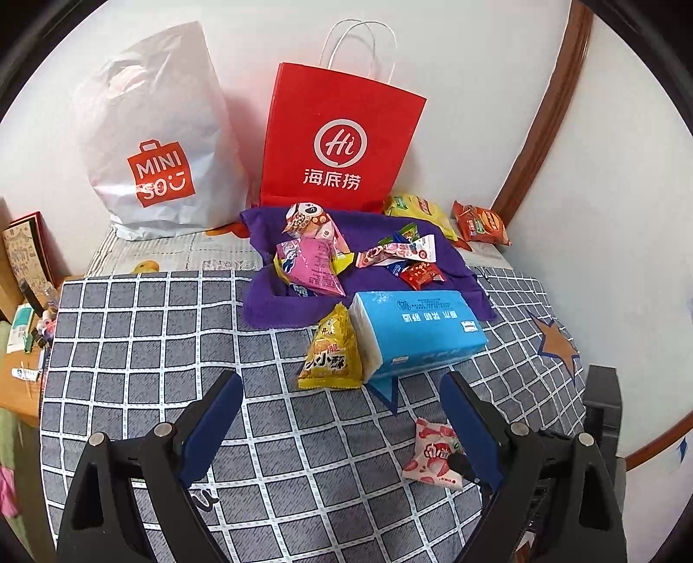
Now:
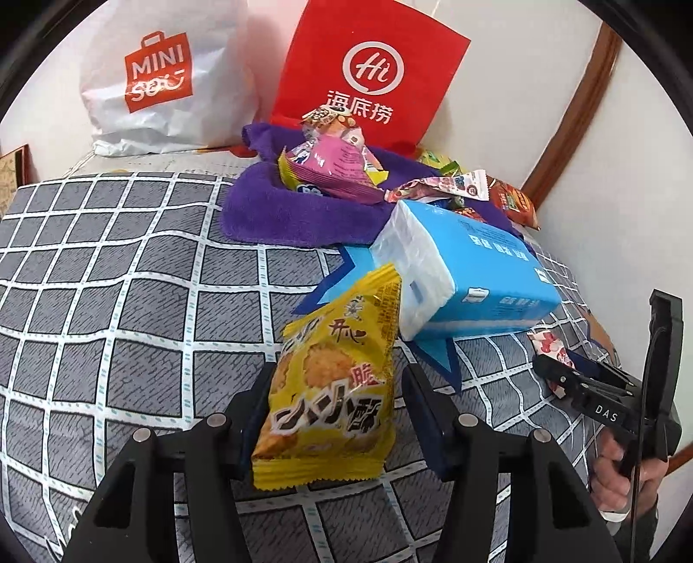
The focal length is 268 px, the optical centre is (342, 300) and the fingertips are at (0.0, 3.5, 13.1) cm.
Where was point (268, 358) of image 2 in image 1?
[286, 401]
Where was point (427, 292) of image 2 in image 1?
[370, 359]
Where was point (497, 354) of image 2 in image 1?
[430, 385]
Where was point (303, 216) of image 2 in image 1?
[295, 312]
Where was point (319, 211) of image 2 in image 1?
[305, 308]
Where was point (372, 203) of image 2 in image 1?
[339, 296]
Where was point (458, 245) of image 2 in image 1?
[391, 327]
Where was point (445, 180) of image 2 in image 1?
[402, 246]
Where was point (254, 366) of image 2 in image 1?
[280, 406]
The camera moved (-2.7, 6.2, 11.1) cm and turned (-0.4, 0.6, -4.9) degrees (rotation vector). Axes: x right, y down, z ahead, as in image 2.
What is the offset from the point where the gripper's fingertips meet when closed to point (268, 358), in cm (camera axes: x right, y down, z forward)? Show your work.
Match in image 1: (286, 401)
Lens distortion: too large to triangulate
Depth by eye ≈ 12.6 cm
Right of the camera ≈ -3.6 cm
Down from the camera ≈ 2.9 cm
From the fingertips = (right, down, depth) − fingertips = (-3.6, 2.9, 12.6) − (0.0, 3.5, 13.1) = (-3.6, -0.6, -0.5) cm
Would closing now pinch that exact spot? maybe
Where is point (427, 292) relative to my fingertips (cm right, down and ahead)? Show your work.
Match in image 1: (370, 359)
Lens distortion: small
With the camera's turn undone = (370, 359) rotated by (0.4, -0.6, 4.9) degrees = (362, 359)
Disparity in y = 359 − 292 = 67 px
Pixels from centre = 359 − 300 = 59 px
Depth = (focal length × move down − pixels from centre × move ahead) ÷ disparity = (268 × 6.2 − 59 × 11.1) ÷ 67 = (1661.6 − 654.9) ÷ 67 = 1006.7 ÷ 67 = 15.0 cm
Right of the camera ≈ 4.9 cm
Down from the camera ≈ -0.4 cm
From the fingertips = (right, down, depth) − fingertips = (4.9, -0.4, 15.0) − (0.0, 3.5, 13.1) = (4.9, -3.9, 1.9) cm
Would closing now pinch that exact spot? no
